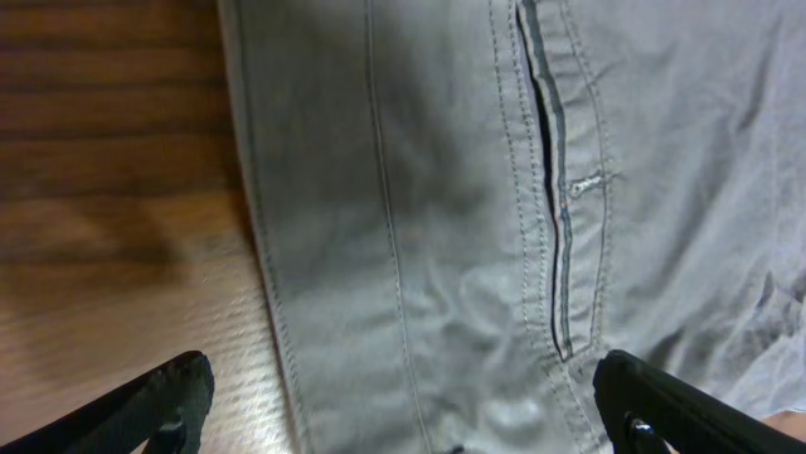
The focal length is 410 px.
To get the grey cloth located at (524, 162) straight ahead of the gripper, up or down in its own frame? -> Shift up.
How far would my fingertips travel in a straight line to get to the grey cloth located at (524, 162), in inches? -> Close to 3.6 inches.
